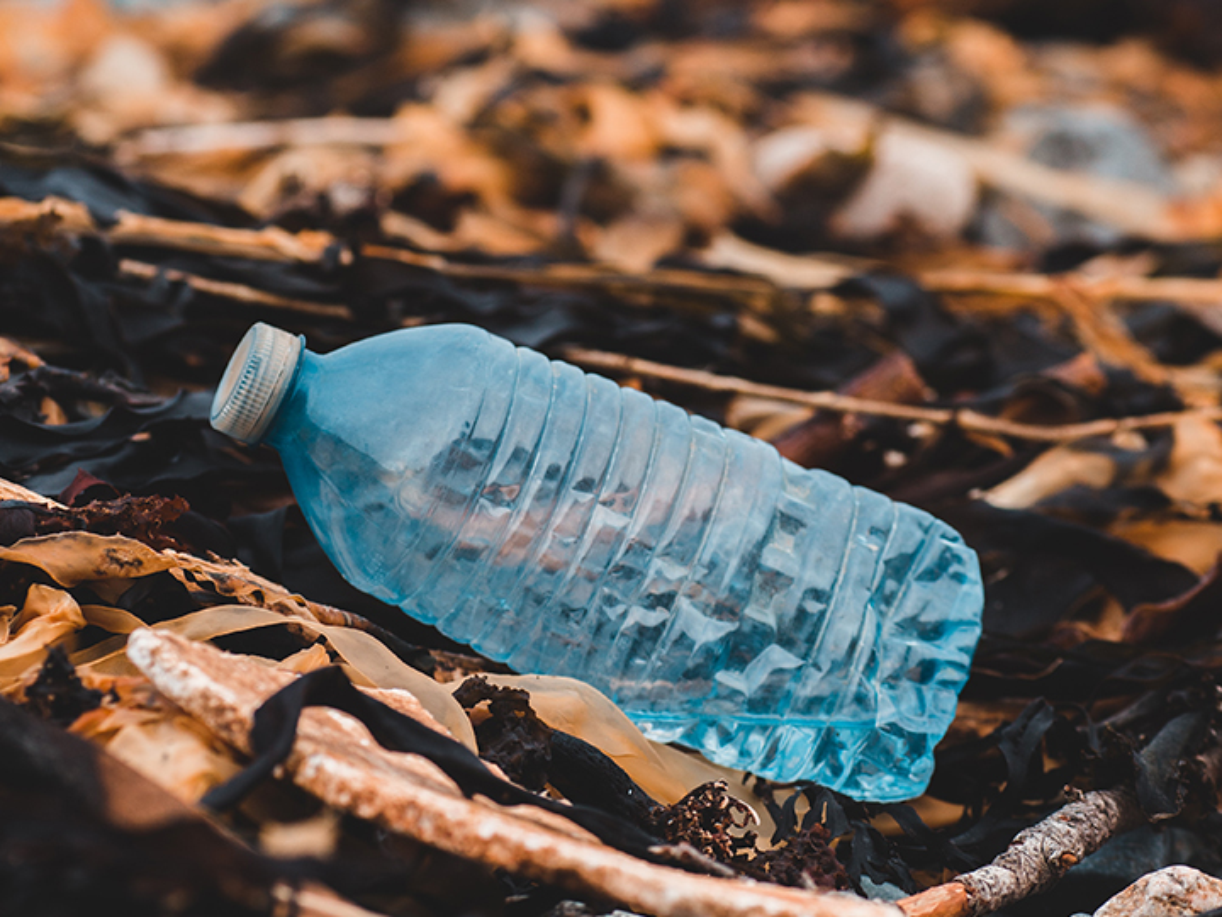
Planning a pinch grasp: is the plastic bottle @ (627, 549) narrower than the 200 mm finger gap?
Yes.
camera to the ribbed bottle cap @ (255, 382) distance pls
In mm, please. No need to be exact.
292 mm from the camera.
Measure the ribbed bottle cap @ (255, 382) for me, longest side. In mm, please. No need to be exact.
I'd guess 28 mm.
The plastic bottle @ (627, 549), length end to end? In mm, please. No need to be exact.
Best guess, 215 mm.
Find the depth of the plastic bottle @ (627, 549). In mm, please. No need to be exact.
Estimated at 328 mm.
Straight-line distance, the ribbed bottle cap @ (255, 382) to the plastic bottle @ (627, 549)? In mm, please. No need to be exact.
It comes to 105 mm.
